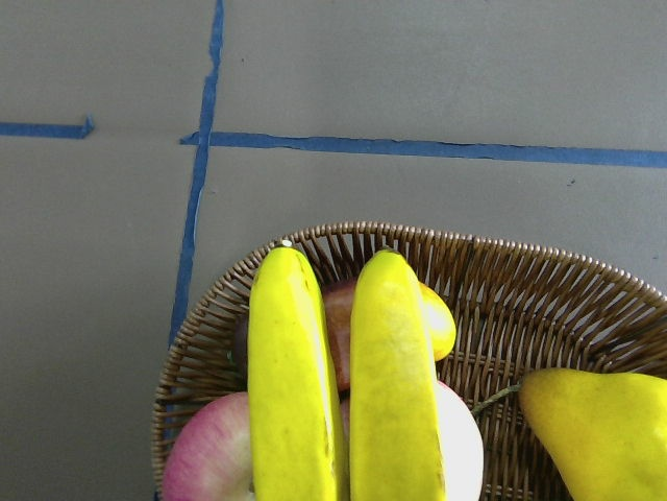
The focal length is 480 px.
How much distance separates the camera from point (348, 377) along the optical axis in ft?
0.74

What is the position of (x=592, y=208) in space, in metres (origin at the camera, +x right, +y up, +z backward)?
(0.157, 0.025, -0.294)

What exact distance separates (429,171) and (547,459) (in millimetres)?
184

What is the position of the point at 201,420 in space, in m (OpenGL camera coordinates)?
(-0.066, -0.085, -0.239)

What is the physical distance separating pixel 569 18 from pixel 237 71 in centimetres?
22.3

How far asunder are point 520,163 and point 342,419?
0.20 meters

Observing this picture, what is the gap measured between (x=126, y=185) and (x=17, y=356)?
0.470ft

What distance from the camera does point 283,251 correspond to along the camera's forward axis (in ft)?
0.77

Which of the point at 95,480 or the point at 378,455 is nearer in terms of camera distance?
the point at 378,455

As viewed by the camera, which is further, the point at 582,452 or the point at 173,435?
the point at 173,435

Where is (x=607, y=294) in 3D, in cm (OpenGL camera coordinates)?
(14.3, -2.4, -25.4)

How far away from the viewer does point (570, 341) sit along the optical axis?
0.916 feet

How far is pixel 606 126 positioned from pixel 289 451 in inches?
10.44

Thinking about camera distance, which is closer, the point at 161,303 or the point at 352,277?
the point at 352,277

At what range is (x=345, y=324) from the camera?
0.785ft

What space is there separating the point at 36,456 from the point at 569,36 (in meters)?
0.45

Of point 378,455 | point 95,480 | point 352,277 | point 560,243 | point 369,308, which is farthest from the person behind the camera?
point 95,480

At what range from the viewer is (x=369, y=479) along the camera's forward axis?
189mm

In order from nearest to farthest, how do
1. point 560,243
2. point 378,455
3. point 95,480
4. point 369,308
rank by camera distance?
1. point 378,455
2. point 369,308
3. point 560,243
4. point 95,480

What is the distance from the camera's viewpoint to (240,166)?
0.33m

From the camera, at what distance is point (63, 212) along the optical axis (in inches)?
13.63

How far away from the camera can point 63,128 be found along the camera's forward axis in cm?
35.4

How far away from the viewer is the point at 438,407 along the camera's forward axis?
19.6 centimetres
